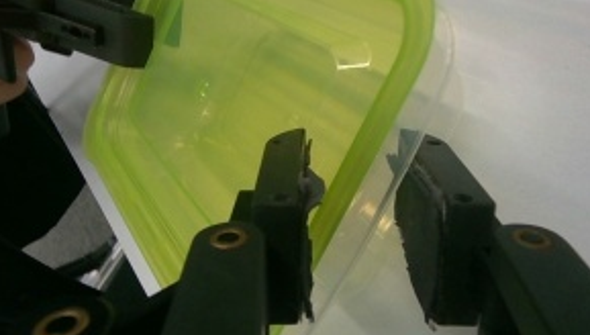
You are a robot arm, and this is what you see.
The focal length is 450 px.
Which is farther away in this picture, the point at (454, 129) or the point at (582, 266)? -> the point at (454, 129)
Depth check: is the point at (297, 229) in front of the point at (1, 76) from the camera's point of view? Reply YES or NO. -> YES
The point at (348, 327) or the point at (482, 242): which one is nearer the camera? -> the point at (482, 242)
From this vantage point, how far off is the point at (145, 207)? -> approximately 0.195 m
Please determine how far apart the point at (482, 242) and the point at (348, 327) are. -> approximately 0.085 m
